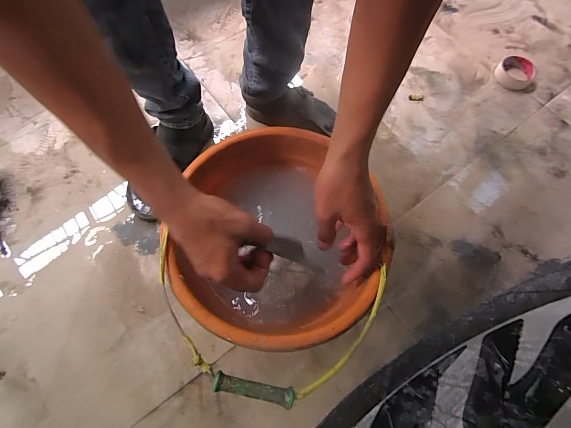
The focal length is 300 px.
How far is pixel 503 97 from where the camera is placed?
748 mm

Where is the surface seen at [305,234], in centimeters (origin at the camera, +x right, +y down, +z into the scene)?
(3.0, 3.1, 44.6)

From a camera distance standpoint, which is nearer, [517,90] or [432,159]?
[432,159]

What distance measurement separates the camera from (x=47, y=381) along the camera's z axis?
472 millimetres

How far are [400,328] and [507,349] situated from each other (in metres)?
0.208

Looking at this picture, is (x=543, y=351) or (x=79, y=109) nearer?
(x=79, y=109)

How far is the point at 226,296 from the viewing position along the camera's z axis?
402mm

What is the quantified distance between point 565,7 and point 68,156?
1457 millimetres

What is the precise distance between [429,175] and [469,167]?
0.296ft

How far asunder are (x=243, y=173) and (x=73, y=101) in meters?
0.254

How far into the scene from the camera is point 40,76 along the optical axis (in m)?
0.211

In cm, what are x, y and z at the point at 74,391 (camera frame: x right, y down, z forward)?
(-32.7, 27.5, 46.7)

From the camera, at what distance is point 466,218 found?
607mm

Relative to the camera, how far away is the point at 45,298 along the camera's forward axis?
1.725ft

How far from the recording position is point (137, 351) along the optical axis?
19.23 inches

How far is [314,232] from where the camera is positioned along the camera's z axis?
17.48 inches

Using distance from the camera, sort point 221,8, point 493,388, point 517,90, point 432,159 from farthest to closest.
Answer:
point 221,8 > point 517,90 > point 432,159 > point 493,388

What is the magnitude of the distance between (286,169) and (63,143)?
0.532 meters

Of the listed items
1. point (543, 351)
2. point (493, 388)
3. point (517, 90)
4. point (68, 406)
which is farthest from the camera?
point (517, 90)

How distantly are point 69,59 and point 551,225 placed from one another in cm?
81.5

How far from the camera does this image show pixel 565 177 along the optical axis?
66.6 centimetres

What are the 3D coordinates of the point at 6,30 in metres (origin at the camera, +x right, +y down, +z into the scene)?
(-0.178, -0.117, 0.192)

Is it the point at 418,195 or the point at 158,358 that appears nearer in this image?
the point at 158,358
